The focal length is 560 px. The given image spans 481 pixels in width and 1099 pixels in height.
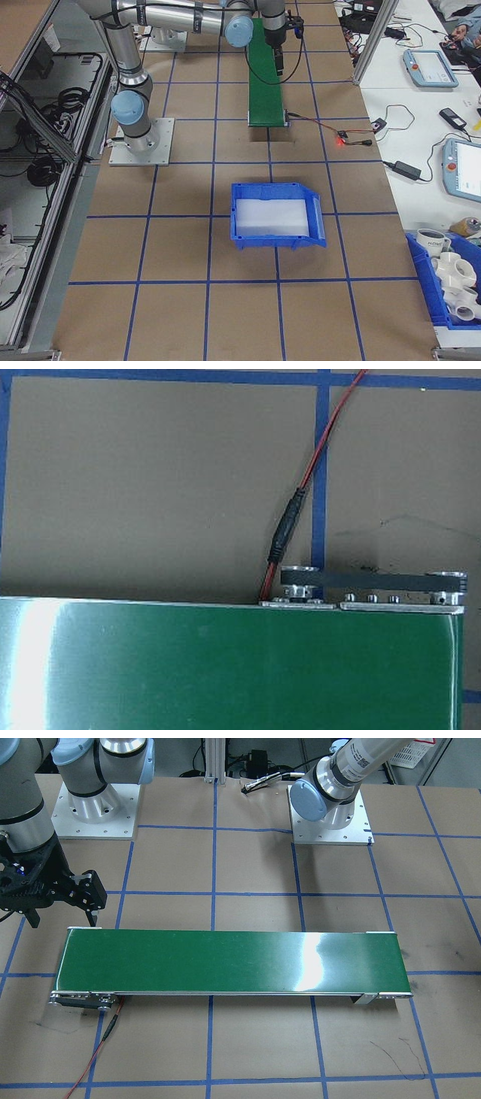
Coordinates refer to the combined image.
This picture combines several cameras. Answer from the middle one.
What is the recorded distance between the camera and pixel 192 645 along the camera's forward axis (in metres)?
0.365

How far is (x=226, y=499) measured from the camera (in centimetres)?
43.2

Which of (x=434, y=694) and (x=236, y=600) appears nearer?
(x=434, y=694)

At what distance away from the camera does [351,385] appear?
0.431 metres

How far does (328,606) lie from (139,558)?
0.155 m

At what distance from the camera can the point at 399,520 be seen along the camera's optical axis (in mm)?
421

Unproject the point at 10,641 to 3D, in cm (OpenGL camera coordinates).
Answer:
(-14.7, -5.9, -37.5)

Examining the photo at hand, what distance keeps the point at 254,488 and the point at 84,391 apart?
0.149 m

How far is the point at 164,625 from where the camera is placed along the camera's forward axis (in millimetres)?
367

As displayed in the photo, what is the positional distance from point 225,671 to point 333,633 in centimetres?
7.4

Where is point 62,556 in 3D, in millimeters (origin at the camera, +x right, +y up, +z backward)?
(-133, -6, -437)

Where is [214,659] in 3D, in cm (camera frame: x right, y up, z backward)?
(-1.7, -7.0, -36.3)

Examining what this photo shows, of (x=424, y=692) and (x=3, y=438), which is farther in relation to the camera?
(x=3, y=438)

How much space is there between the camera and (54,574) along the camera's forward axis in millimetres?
437

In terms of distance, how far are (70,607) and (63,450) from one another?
0.441 feet

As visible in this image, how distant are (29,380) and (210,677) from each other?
0.268 meters

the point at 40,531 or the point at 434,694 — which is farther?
the point at 40,531

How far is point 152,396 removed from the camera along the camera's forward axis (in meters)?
0.442

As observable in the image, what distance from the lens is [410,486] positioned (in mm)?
422

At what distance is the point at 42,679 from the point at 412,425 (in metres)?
0.319

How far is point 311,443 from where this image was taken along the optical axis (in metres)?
0.430
